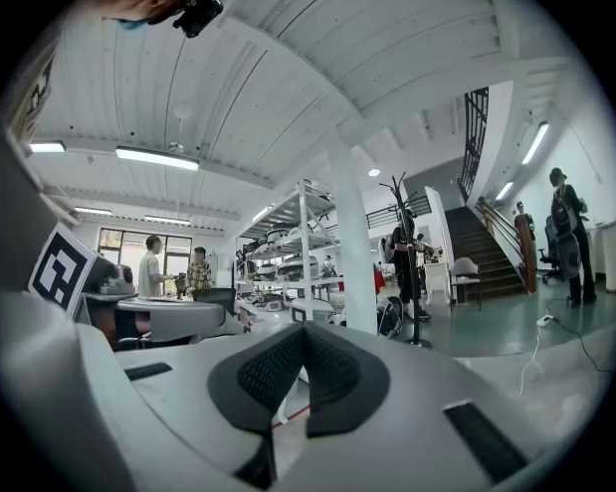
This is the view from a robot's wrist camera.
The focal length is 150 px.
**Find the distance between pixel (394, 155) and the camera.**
Approximately 4.73 m.

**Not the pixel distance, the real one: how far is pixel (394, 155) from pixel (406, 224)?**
Approximately 5.36 m.

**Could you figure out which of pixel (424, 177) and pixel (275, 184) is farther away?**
Pixel (424, 177).

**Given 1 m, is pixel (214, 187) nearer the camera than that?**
No.

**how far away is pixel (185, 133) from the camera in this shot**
Approximately 1.21 m.

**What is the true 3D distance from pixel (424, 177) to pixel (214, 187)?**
Approximately 6.82 m.

